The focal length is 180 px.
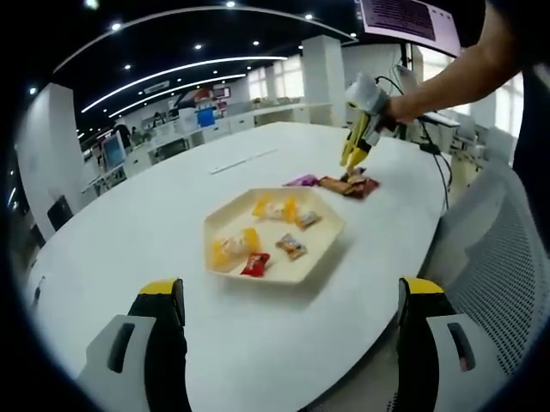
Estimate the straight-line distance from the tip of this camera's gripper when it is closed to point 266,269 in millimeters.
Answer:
110

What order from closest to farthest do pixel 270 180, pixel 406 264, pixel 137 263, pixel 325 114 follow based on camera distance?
pixel 406 264
pixel 137 263
pixel 270 180
pixel 325 114

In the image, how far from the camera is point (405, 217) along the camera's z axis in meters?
0.281

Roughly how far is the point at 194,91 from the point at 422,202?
689.4 cm

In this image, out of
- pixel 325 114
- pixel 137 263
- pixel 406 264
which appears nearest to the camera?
pixel 406 264

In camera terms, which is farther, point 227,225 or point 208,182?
point 208,182

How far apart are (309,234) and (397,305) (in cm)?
16.4

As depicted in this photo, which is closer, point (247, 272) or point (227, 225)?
point (247, 272)

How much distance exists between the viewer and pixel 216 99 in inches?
179.87

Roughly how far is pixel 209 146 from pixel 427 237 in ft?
3.435

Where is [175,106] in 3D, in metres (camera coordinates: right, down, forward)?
(-3.919, -3.468, 4.834)

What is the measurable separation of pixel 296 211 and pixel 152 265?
0.915ft

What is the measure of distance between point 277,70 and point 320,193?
632.8 centimetres

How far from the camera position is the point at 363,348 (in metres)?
0.127

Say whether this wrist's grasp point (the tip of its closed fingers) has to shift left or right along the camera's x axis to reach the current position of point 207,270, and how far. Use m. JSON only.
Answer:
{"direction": "left", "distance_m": 0.094}

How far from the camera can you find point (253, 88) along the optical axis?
5.254 m

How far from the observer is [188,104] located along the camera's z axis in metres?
4.913

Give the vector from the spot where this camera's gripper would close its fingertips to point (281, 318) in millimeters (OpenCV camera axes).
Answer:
(-3, 74, 47)

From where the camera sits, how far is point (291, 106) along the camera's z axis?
3194 millimetres

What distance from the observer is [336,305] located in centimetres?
17.7

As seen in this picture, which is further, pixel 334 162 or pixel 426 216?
pixel 334 162

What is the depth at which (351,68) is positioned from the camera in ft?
11.803

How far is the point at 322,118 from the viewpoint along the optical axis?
3.887m

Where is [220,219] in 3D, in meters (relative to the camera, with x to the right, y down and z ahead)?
(-0.116, 0.025, 0.304)

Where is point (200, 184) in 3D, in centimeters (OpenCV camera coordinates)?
(-25.5, -6.0, 49.3)

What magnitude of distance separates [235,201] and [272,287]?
0.590 ft

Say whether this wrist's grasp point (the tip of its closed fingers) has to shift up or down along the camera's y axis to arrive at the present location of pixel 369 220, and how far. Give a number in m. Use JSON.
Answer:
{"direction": "up", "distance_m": 0.025}
